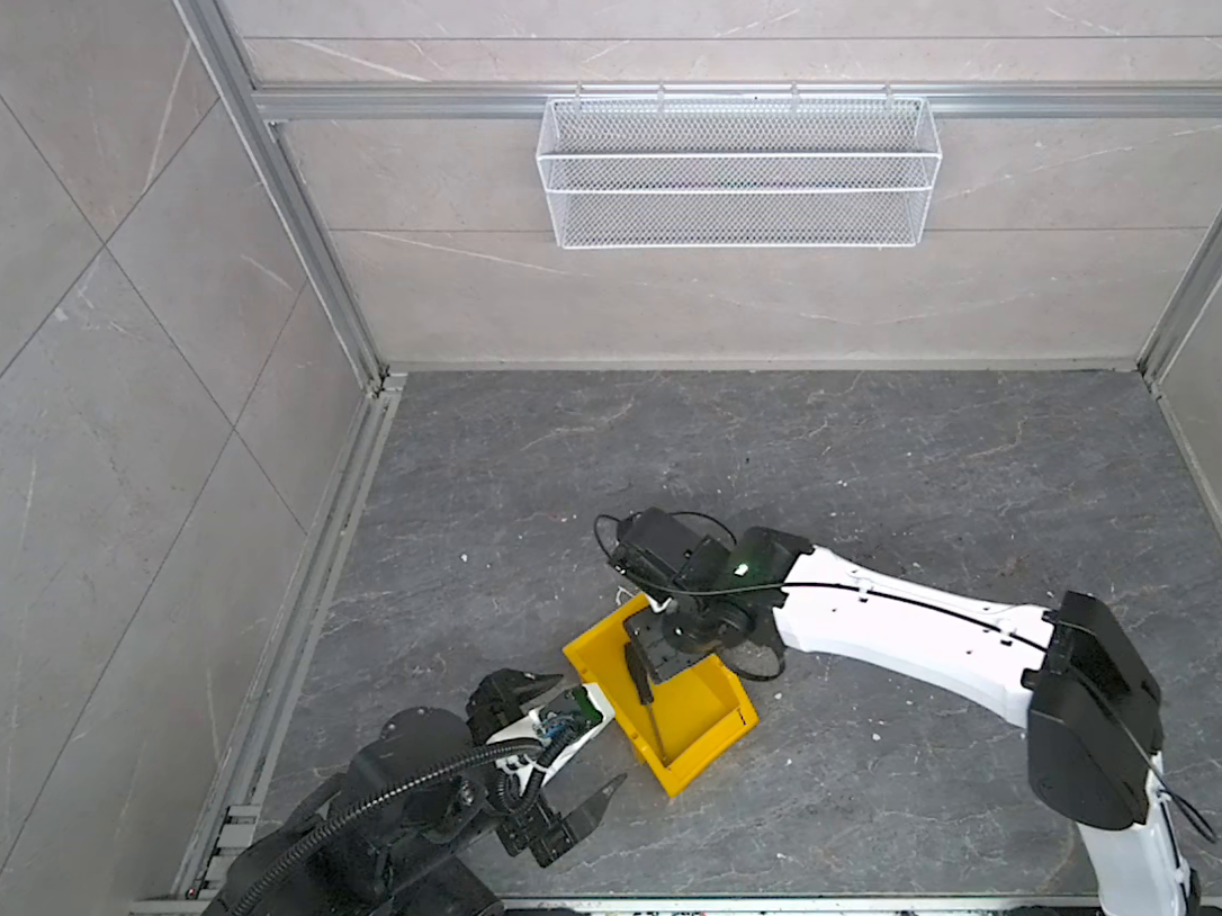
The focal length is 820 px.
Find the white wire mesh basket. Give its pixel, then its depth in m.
(866, 165), 0.925 m
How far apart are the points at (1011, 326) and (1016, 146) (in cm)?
29.6
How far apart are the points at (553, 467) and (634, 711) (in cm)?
36.6
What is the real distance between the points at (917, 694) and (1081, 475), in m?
0.412
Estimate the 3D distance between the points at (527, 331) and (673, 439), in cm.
28.3
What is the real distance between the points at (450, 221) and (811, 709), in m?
0.761
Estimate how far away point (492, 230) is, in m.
1.088
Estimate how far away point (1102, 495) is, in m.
1.093
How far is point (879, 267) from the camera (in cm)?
112.9
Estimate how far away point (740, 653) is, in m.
0.942
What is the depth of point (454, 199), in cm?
105.5
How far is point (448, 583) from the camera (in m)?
1.007
